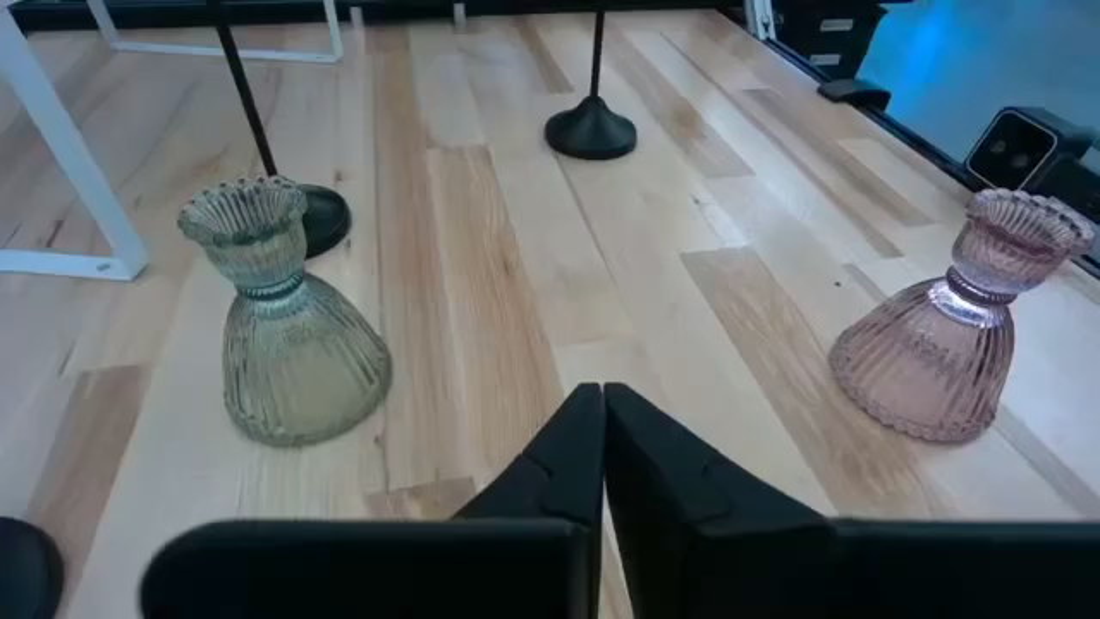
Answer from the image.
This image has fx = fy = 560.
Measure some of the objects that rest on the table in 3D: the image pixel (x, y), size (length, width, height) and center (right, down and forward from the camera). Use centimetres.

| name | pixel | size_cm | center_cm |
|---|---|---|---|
| green glass vase | [301, 365] | [5.3, 4.9, 9.1] | [-9.7, 0.8, 20.6] |

